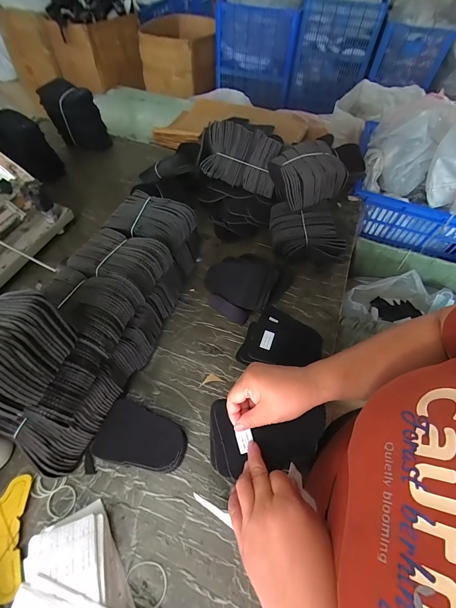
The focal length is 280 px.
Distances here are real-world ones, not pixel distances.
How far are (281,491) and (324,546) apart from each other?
54mm

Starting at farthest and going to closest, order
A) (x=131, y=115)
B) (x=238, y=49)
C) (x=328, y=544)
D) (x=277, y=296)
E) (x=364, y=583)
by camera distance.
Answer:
(x=238, y=49), (x=131, y=115), (x=277, y=296), (x=328, y=544), (x=364, y=583)

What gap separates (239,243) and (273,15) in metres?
1.747

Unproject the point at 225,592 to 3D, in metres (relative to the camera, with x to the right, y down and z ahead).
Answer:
(-0.004, 0.399, 0.388)

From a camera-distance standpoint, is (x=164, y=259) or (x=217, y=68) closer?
(x=164, y=259)

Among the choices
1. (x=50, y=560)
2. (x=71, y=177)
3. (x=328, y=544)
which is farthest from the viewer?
(x=71, y=177)

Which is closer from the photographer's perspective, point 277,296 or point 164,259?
point 164,259

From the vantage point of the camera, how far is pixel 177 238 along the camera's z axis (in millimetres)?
559

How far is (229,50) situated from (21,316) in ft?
7.805

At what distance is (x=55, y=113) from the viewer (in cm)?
82.3

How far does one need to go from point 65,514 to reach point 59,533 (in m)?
0.047

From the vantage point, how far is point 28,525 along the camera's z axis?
0.424 m

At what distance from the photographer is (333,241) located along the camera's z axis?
638 mm

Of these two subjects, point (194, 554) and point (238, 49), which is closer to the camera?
point (194, 554)

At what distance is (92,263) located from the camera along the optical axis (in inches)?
18.80

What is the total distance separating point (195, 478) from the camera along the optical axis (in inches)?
18.19

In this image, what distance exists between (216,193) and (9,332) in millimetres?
639

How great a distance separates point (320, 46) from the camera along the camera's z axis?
1701 mm

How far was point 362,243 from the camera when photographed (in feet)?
2.992

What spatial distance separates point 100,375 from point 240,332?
0.286 meters

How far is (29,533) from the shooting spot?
418mm

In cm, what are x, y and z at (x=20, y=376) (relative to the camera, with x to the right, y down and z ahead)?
(-23.0, 8.1, 31.0)

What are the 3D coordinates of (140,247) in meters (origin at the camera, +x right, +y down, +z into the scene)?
(-0.157, -0.100, 0.499)
